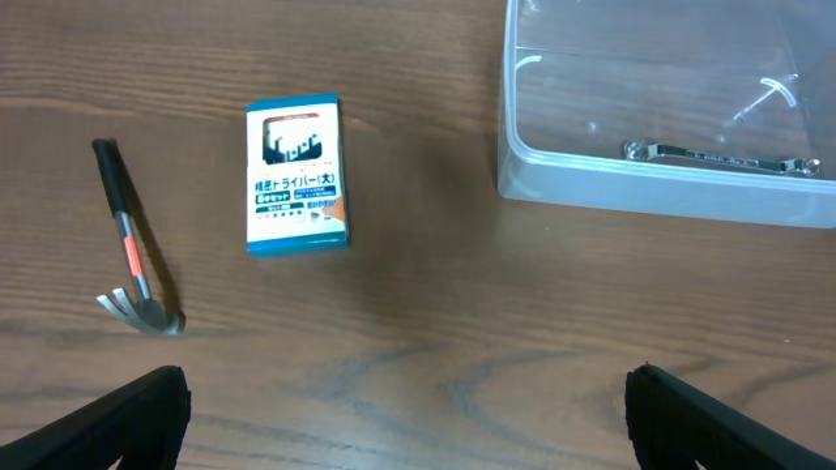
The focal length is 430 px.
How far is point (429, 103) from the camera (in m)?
0.390
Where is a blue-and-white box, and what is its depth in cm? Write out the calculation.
Position in the image: (297, 221)
Opposite edges: (247, 178), (342, 171)
Span in pixels = √((342 − 247)² + (178 − 171)²) = 95 px
Physical span ≈ 7.7 cm
Depth = focal length × physical span ÷ span in pixels = 430 × 7.7 ÷ 95 = 34.9 cm
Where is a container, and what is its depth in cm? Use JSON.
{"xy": [669, 99], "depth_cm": 39.8}
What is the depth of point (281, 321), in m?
0.327
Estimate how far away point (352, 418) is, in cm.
30.7
